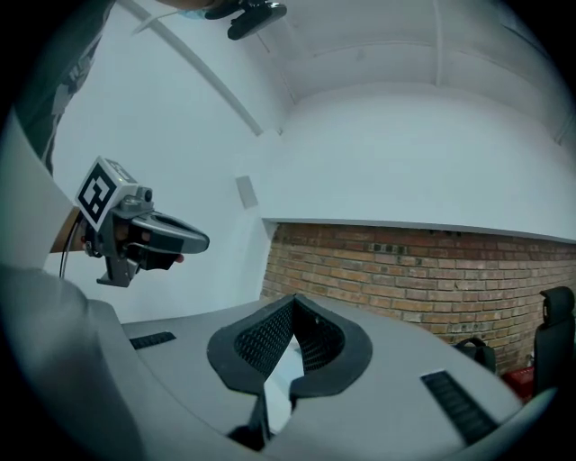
From the viewpoint of this photo, the spot at pixel (403, 320) is 50.6 cm away.
The range from the camera to the spot at pixel (333, 296) is 71.8 cm.
In this image, the depth of the spot at pixel (289, 283) is roughly 86.7 cm.
The estimated depth of the spot at pixel (321, 246) from the camera is 85.2 cm.
The camera is separated from the spot at pixel (361, 286) by 67.0 cm.
The spot at pixel (298, 184) has a depth from the camera of 90.2 cm.
The camera is separated from the spot at pixel (332, 157) by 84.5 cm.
